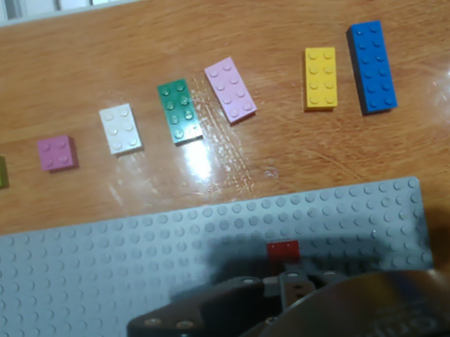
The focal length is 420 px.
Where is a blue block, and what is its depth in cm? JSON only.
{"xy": [368, 51], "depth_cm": 23.0}
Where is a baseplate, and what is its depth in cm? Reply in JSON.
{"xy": [62, 281], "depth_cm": 22.2}
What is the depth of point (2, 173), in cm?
22.3
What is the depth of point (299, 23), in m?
0.240
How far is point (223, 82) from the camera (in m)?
0.226
